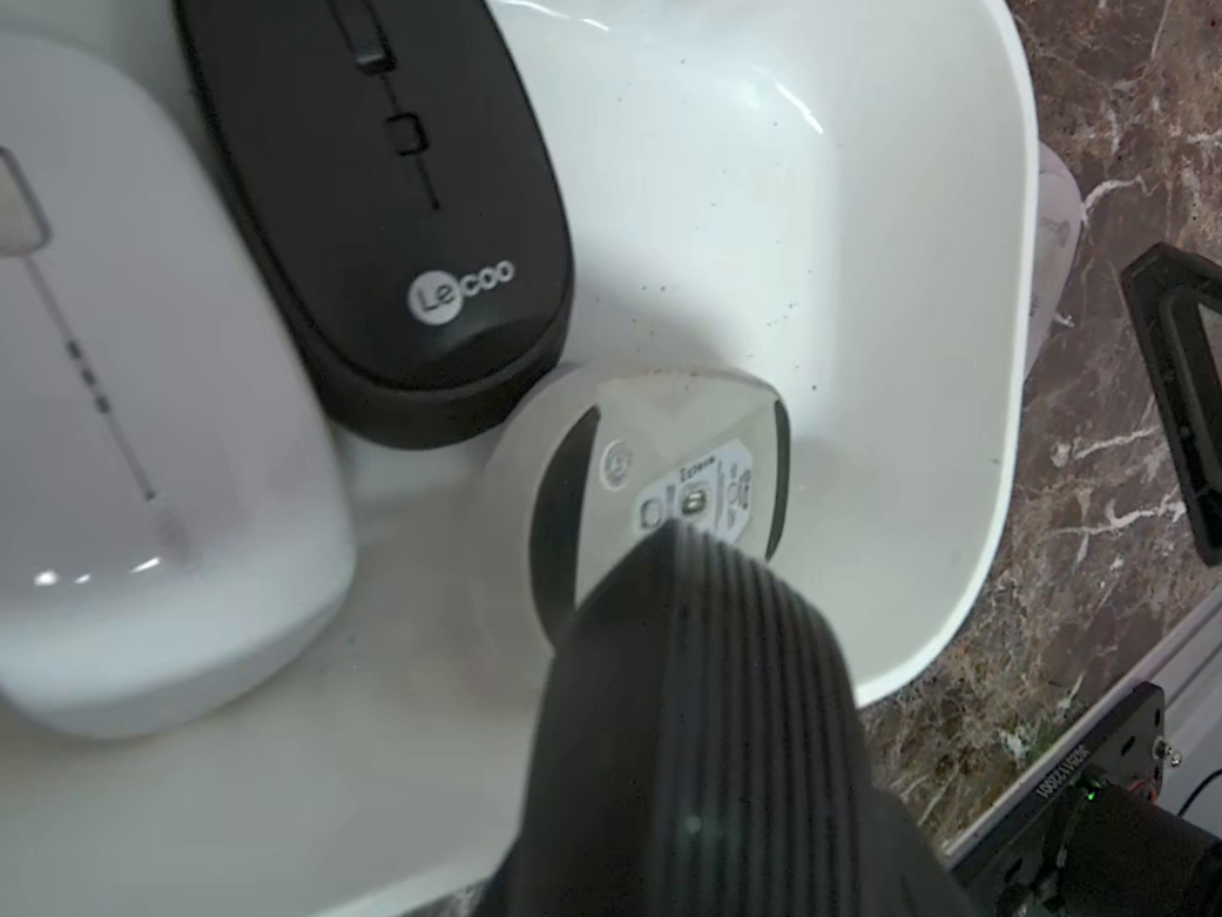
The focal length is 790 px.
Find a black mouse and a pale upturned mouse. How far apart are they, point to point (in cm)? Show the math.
Black mouse: at (375, 167), depth ≈ 14.4 cm
Pale upturned mouse: at (673, 471), depth ≈ 16.9 cm
Gap in the image plane ≈ 7.6 cm
Depth gap = 16.9 - 14.4 = 2.5 cm
Straight-line distance = √(gap in the image plane² + depth gap²) = √(7.6² + 2.5²) = 8.0 cm
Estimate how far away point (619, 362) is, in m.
0.17
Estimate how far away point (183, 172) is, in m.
0.13
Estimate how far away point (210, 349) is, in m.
0.13
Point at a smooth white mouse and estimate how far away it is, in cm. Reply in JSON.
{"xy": [11, 364], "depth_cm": 11.5}
